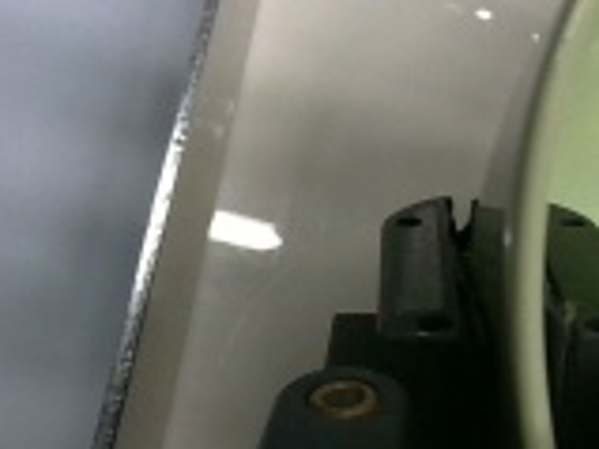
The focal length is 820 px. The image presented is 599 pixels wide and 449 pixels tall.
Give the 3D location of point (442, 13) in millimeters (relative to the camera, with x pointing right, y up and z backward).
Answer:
(26, 38, -147)

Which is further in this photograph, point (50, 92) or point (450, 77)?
point (450, 77)

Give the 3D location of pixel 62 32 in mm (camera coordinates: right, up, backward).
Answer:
(-34, 28, -124)

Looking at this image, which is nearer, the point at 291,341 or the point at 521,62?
the point at 291,341

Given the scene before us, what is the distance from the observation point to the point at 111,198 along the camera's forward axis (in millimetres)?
118

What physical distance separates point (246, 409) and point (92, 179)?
38mm

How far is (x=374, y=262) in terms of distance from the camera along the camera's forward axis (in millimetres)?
125

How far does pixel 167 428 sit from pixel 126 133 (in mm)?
42

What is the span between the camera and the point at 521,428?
6.8 centimetres

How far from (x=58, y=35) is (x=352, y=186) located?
0.05 m

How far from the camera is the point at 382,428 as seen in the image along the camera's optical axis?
0.07 metres

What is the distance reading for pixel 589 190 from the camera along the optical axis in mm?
119

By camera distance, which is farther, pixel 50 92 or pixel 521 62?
pixel 521 62

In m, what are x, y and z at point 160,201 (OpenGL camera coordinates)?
(-0.017, 0.003, -0.104)

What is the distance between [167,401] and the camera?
0.355 ft

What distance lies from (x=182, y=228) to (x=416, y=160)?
42 millimetres

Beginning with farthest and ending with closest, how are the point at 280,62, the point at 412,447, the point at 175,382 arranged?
the point at 280,62 > the point at 175,382 > the point at 412,447

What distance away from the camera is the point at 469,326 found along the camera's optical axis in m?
0.08

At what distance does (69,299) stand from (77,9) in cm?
4.4

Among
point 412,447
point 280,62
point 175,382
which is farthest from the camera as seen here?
point 280,62

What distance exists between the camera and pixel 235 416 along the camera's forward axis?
111 mm

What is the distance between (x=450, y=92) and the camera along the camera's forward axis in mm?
142

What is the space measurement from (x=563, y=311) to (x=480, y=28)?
0.09 m
